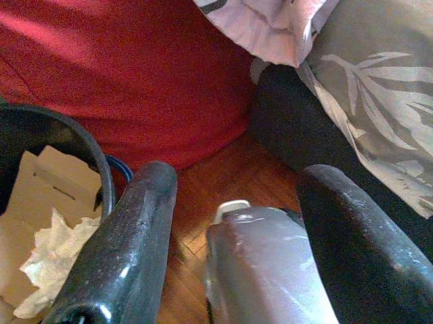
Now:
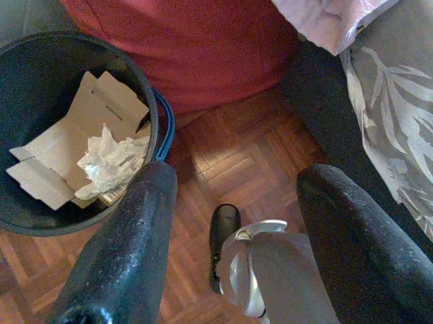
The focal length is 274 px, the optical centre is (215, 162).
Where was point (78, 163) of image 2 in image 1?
[21, 268]
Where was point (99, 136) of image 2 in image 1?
[49, 226]
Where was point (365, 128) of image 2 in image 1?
[356, 140]
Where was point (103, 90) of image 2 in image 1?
[47, 168]
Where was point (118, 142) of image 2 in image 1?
[72, 228]
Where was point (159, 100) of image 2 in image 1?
[115, 165]
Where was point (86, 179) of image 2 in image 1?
[30, 286]
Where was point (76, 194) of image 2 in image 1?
[16, 312]
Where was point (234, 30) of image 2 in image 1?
[185, 76]
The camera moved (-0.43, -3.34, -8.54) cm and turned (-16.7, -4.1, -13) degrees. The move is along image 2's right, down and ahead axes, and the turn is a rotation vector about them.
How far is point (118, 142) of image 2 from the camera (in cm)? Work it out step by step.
Match in image 1: (72, 228)
Lens distortion: small
Corrected for the turn = (72, 228) rotated by (16.7, 4.1, 13) degrees = (96, 117)
Disparity in y = 117 - 142 = -25 px
Pixels from centre = 117 - 162 = -45 px
Depth = (focal length * move down - pixels from centre * move ahead) / disparity = (274 * (-3.34) - (-45) * (-8.54)) / (-25) = (-915.16 - 384.3) / (-25) = -1299.46 / (-25) = 52.0 cm
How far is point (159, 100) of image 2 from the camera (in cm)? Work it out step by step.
Match in image 1: (115, 165)
Lens distortion: small
Corrected for the turn = (115, 165) rotated by (16.7, 4.1, 13) degrees = (143, 63)
Disparity in y = 63 - 100 = -37 px
Pixels from centre = 63 - 162 = -99 px
Depth = (focal length * move down - pixels from centre * move ahead) / disparity = (274 * (-3.34) - (-99) * (-8.54)) / (-37) = (-915.16 - 845.46) / (-37) = -1760.62 / (-37) = 47.6 cm
